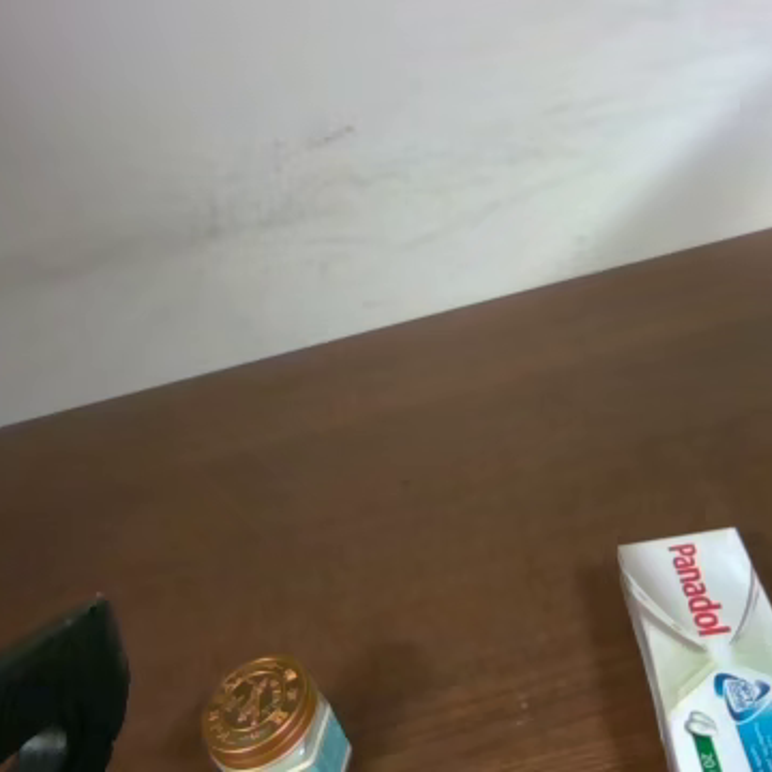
**Question:** With 8 centimeters more along my pointing direction, would I still be short of the white Panadol box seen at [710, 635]? (Y/N)
**Answer:** Y.

**Question:** How much does the wrist need to advance for the fingertips to be even with the small gold-lidded jar?
**Answer:** That'd be 8.6 centimeters.

**Question:** Camera view: the white Panadol box left or right of the gripper?
**Answer:** Going by the photo, right.

**Question:** to reach the small gold-lidded jar do the jaws go right? (Y/N)
**Answer:** N.

